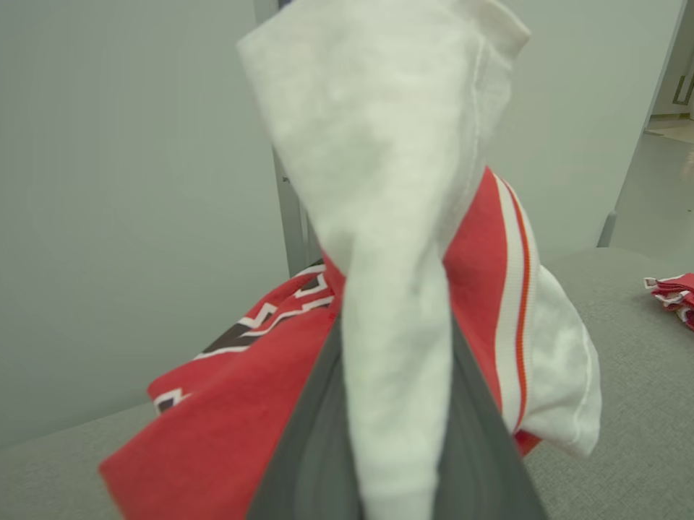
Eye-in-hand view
How far away from the viewer does the surface at (666, 437) sit? No need to be exact.
approximately 0.27 meters
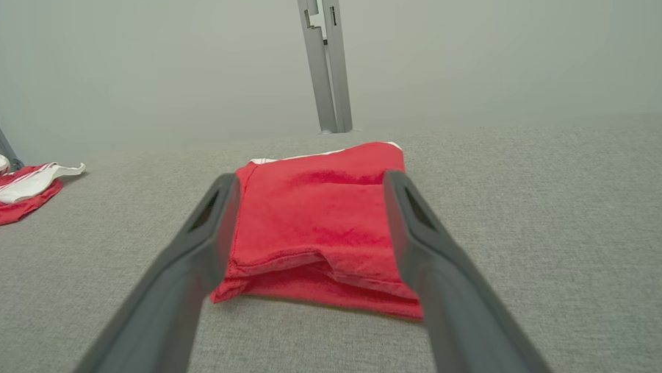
How far away from the viewer does the surface at (378, 229) sit? No need to be exact.
approximately 0.26 meters
